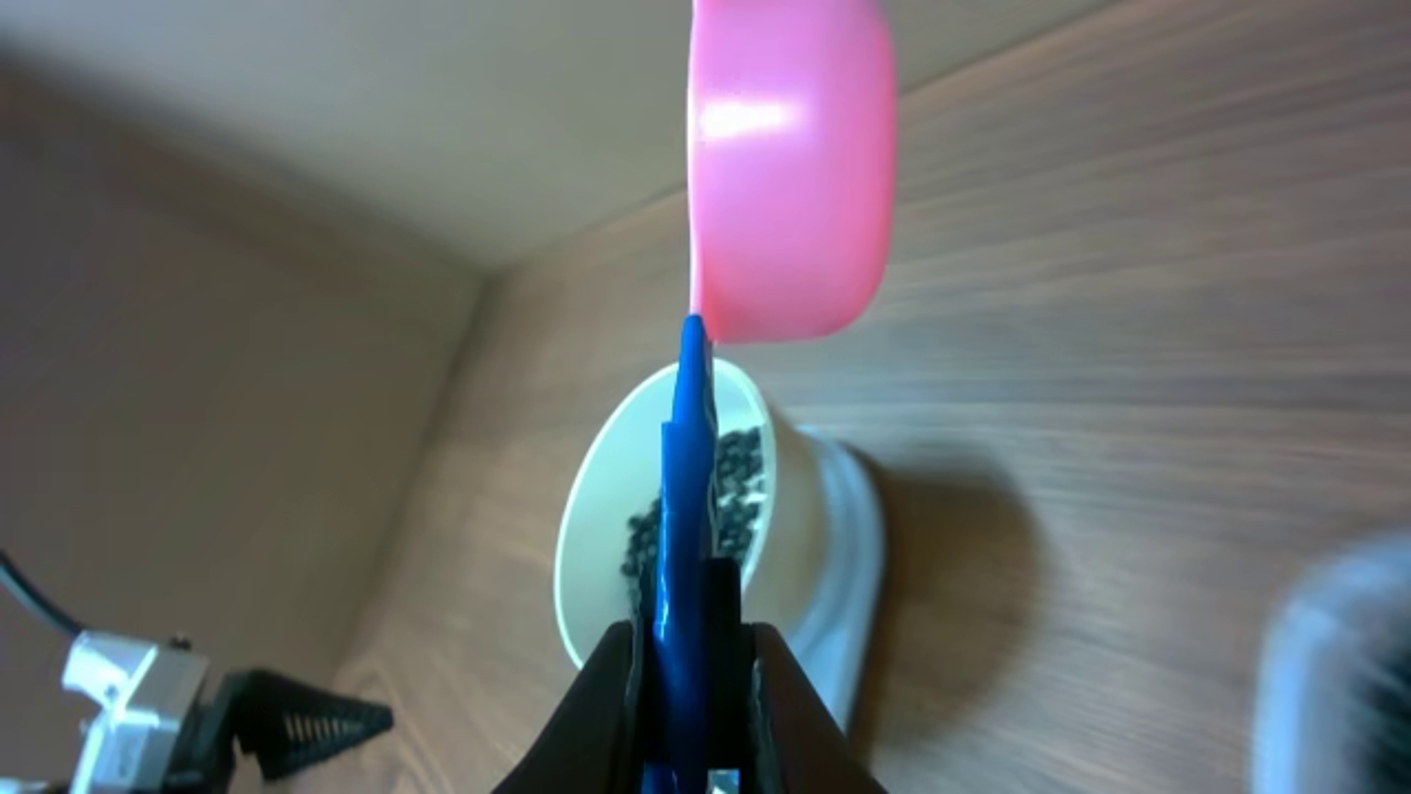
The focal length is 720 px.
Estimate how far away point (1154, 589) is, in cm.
26.7
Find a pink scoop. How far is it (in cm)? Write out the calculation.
Pixel: (790, 98)
Endpoints: (688, 170), (894, 170)
Size in the image = 894 − 688 = 206 px
Real size ≈ 3.5 cm
Depth = focal length × real size ÷ size in the image = 720 × 3.5 ÷ 206 = 12.2 cm
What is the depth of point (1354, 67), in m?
0.279
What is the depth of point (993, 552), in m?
0.321
